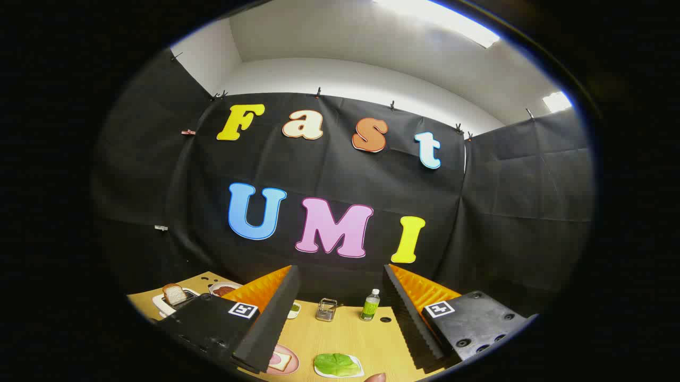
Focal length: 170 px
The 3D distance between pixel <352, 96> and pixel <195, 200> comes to 129.9 centimeters.
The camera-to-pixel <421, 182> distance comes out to 92.9 centimeters.
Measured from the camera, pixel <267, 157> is 84.7 centimeters away.
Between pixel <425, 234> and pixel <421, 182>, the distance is 33.9 centimeters.
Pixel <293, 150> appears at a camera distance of 86.7 centimeters.
